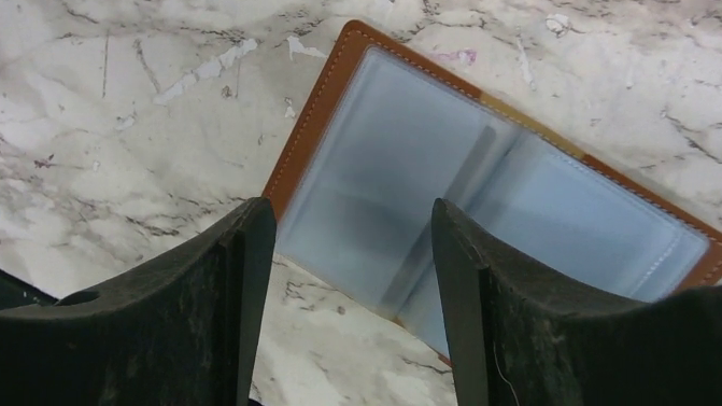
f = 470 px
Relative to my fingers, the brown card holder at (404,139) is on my right.
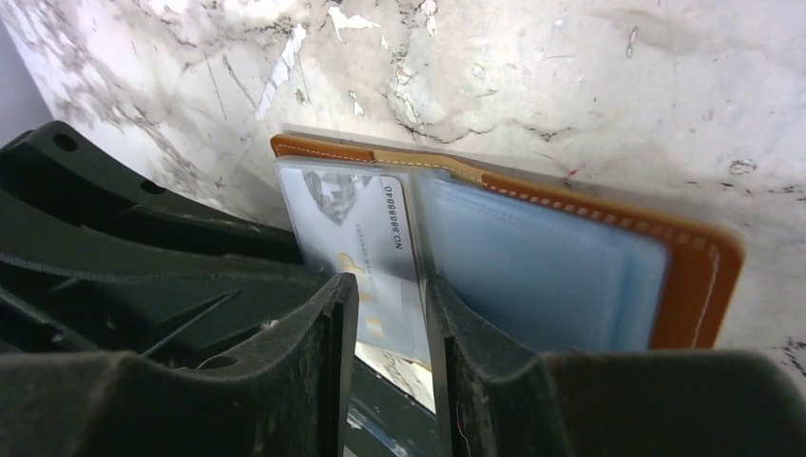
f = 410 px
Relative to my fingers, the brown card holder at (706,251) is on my right.
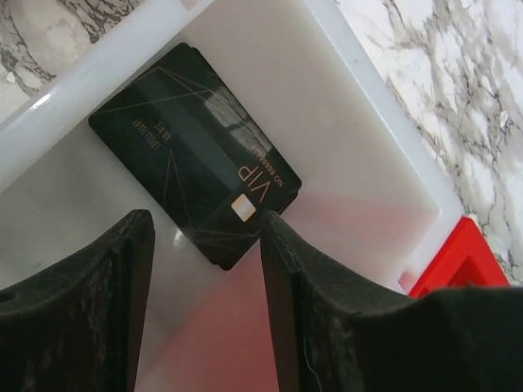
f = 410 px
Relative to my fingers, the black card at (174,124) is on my left.
